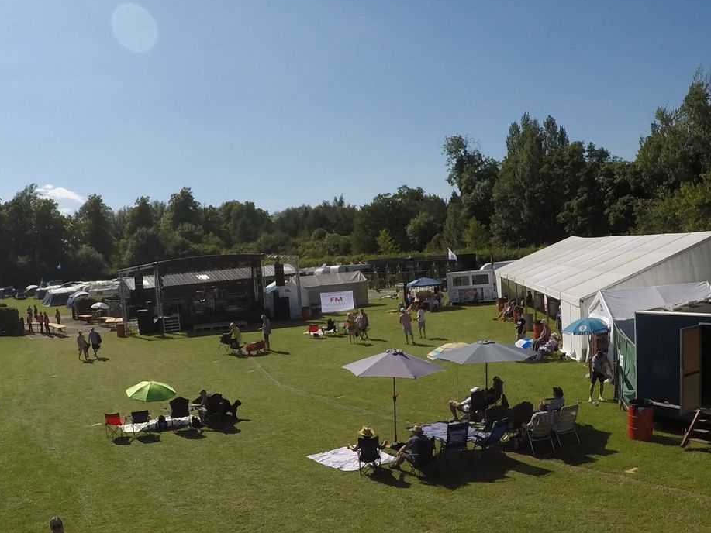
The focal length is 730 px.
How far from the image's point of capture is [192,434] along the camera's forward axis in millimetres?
16708

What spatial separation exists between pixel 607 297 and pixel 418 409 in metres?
5.60

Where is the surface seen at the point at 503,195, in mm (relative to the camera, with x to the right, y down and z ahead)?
(13048, -6255, 65852)

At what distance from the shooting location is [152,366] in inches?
1052

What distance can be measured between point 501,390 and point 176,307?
83.0ft

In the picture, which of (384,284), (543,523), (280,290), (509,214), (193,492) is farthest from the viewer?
(509,214)

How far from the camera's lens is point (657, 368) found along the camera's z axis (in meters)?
14.4

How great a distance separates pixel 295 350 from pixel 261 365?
3.04 meters

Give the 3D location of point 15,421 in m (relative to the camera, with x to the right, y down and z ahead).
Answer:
(-9.21, 4.19, 19.14)

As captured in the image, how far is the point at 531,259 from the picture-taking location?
1482 inches

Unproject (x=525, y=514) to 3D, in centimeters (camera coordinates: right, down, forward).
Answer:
(247, 366, 1083)

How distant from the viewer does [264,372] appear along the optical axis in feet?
79.4

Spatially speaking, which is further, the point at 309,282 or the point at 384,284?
the point at 384,284

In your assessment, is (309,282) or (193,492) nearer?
(193,492)

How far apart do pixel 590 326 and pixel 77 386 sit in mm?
16253

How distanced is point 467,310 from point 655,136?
1315 inches

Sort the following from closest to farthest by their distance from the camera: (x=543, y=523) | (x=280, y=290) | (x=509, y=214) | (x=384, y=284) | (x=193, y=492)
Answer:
(x=543, y=523), (x=193, y=492), (x=280, y=290), (x=384, y=284), (x=509, y=214)

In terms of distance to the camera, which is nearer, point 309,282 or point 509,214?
point 309,282

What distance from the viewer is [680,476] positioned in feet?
39.8

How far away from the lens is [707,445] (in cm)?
1355

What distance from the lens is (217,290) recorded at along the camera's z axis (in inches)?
1511

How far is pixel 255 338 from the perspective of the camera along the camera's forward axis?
32.9 meters

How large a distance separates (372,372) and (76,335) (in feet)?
90.0
